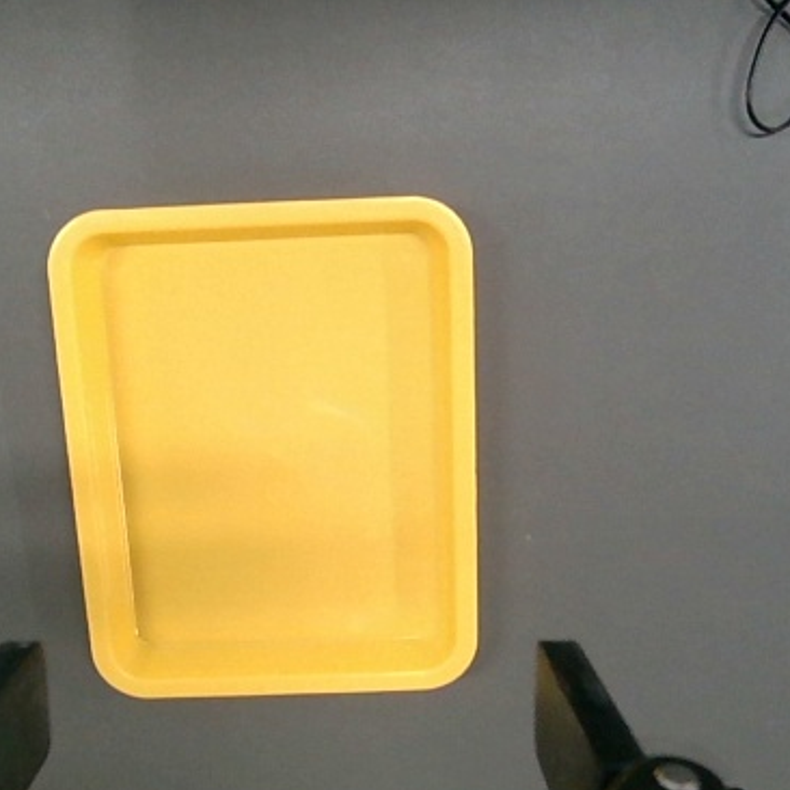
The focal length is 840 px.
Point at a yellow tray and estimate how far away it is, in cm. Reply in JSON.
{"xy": [264, 357], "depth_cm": 55.9}
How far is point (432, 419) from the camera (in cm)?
56.5
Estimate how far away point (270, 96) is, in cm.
52.9
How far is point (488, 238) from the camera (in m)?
0.54
